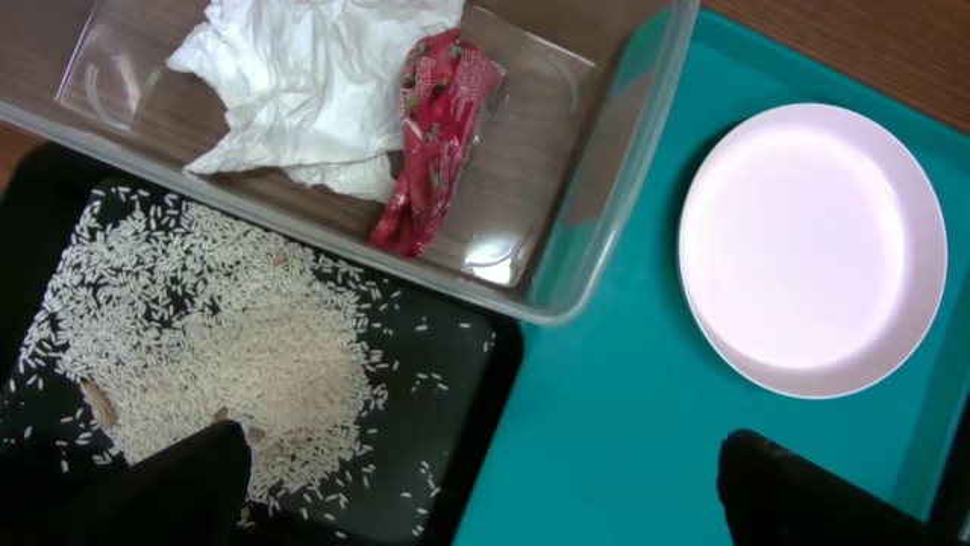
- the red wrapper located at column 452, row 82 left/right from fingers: 0.018 metres to the left
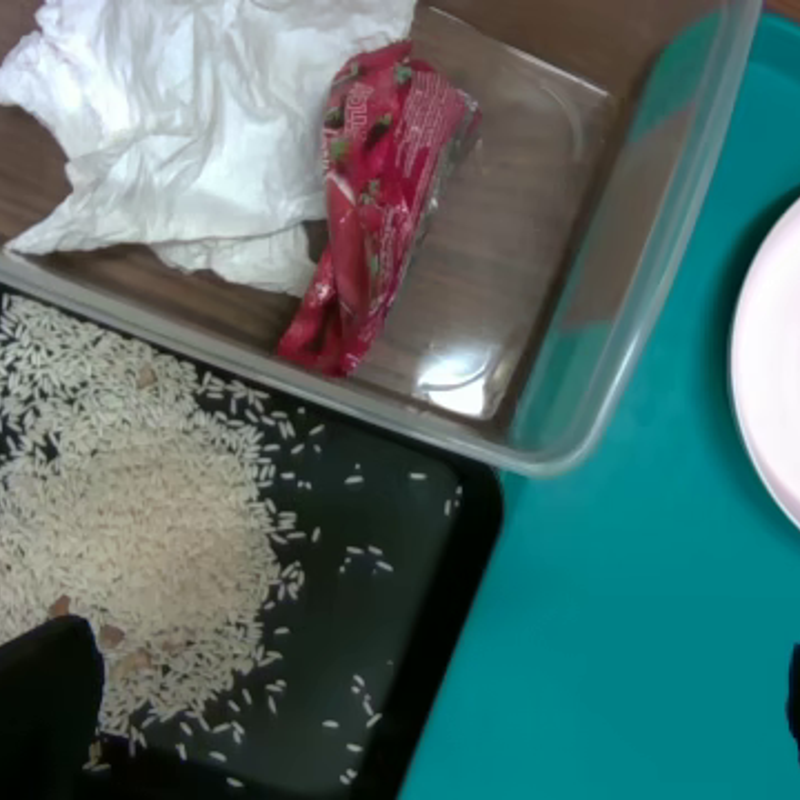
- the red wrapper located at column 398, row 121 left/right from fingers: 0.018 metres to the left
